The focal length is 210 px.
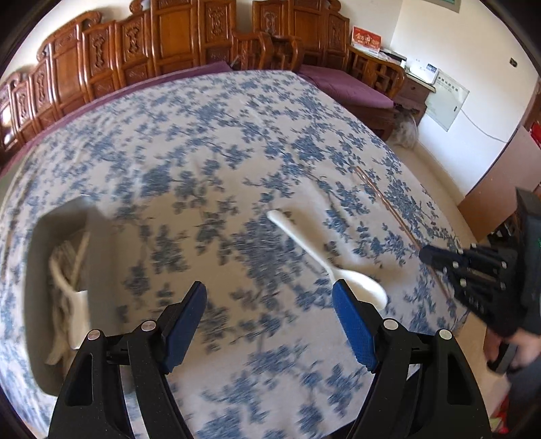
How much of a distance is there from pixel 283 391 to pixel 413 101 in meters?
1.722

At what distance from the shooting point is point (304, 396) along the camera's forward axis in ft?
0.451

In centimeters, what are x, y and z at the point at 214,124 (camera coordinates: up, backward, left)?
(18.6, -32.4, 9.8)

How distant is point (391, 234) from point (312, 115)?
285 millimetres

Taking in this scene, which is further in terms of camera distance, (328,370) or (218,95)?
(218,95)

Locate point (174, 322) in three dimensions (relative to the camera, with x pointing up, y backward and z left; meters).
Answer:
(-0.040, -0.077, 0.041)

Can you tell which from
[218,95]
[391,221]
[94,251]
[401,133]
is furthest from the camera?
[401,133]

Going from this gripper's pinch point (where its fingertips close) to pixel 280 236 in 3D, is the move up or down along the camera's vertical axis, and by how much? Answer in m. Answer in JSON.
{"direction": "up", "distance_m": 0.027}

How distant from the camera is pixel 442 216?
0.273 m

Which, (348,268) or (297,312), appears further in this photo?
(348,268)

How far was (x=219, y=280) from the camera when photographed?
18.9 centimetres

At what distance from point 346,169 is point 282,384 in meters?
0.291

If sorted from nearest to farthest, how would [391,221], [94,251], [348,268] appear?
[94,251]
[348,268]
[391,221]

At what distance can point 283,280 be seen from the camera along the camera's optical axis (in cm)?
19.5

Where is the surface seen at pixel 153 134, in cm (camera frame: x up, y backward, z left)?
(17.1, -30.2, 20.9)

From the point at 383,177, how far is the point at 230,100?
34.9 cm

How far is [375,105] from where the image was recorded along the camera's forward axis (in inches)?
31.85

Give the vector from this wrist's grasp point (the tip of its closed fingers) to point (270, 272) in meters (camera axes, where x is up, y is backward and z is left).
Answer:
(-0.006, -0.068, 0.000)

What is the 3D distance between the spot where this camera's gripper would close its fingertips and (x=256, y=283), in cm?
6.4

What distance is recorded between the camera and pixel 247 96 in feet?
1.326

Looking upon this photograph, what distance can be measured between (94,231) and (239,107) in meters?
0.351

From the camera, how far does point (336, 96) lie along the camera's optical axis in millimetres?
744

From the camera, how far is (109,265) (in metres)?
0.167

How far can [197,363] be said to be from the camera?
145 millimetres

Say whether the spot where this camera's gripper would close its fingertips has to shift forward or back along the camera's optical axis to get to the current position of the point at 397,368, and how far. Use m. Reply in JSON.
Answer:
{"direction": "back", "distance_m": 0.082}

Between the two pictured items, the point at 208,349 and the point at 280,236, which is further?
the point at 280,236

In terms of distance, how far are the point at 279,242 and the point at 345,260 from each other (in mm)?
74
